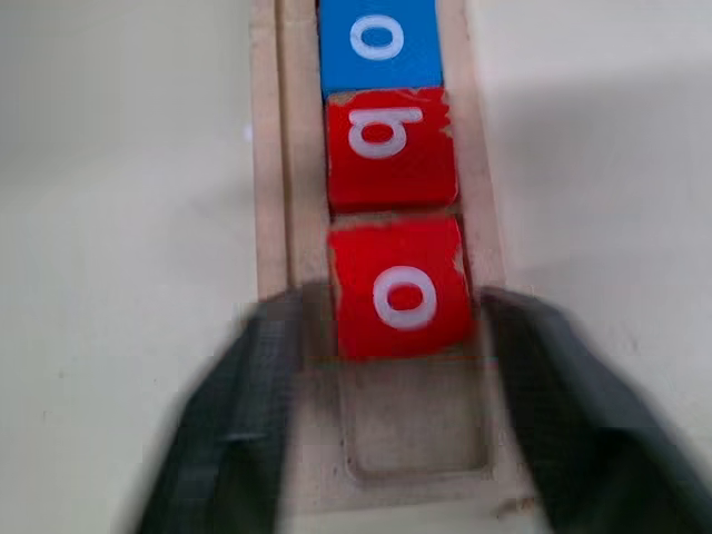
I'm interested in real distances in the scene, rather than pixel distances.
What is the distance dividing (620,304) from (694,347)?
0.070 ft

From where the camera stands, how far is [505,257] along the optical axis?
0.367 ft

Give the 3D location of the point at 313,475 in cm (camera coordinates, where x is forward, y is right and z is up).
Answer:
(9.9, -0.9, -4.8)

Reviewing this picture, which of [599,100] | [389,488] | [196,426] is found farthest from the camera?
[599,100]

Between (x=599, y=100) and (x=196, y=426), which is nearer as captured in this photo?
(x=196, y=426)

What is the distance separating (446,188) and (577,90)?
5.5 centimetres

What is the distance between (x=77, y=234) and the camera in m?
0.12

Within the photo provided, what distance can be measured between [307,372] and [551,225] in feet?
0.24

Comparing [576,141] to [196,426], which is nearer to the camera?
[196,426]

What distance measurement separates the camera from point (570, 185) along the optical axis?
0.387 ft

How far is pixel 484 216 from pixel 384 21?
5.9cm

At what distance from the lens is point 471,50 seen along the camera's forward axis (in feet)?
0.40

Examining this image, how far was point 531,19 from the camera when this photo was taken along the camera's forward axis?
12.9 cm

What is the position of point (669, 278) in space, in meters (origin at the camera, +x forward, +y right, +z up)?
(0.114, 0.084, -0.003)

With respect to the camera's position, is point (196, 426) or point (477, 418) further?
point (477, 418)

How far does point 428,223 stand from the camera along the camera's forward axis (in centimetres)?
10.5

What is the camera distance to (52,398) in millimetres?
111

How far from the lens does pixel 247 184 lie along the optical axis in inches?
4.70

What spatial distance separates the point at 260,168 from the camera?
11.7cm

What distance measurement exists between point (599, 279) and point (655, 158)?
4.0 centimetres

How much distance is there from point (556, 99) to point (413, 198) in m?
0.06

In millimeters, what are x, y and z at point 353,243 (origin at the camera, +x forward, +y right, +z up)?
(104, 1, 5)

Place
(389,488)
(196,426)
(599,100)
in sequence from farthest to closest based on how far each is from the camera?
(599,100) > (389,488) > (196,426)
